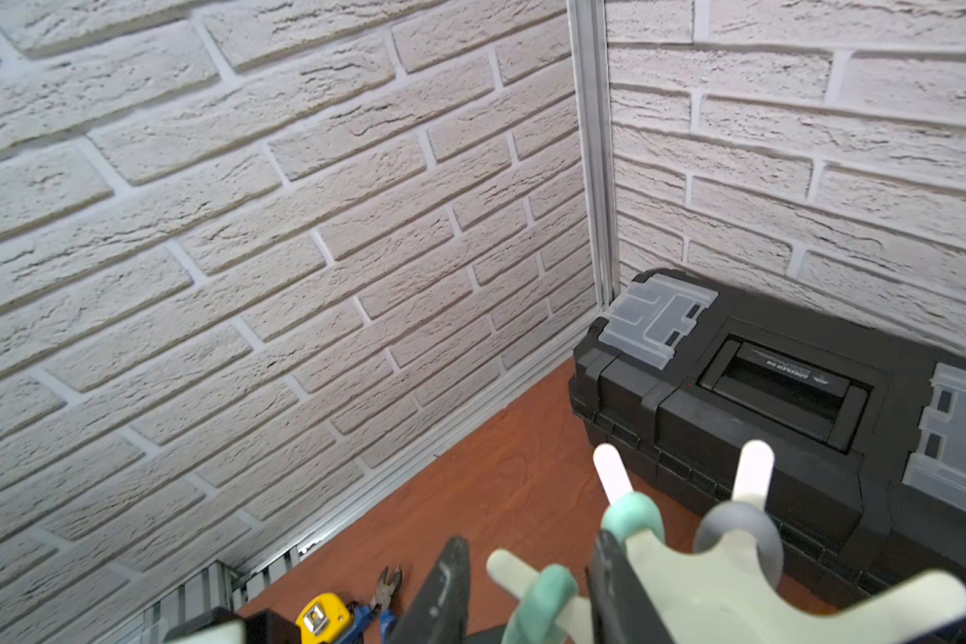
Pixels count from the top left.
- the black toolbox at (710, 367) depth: 40.9 centimeters
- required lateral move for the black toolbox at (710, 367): Right
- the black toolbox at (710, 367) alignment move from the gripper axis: Right 17.3 centimeters, then down 13.1 centimeters
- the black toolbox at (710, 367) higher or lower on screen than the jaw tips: Higher
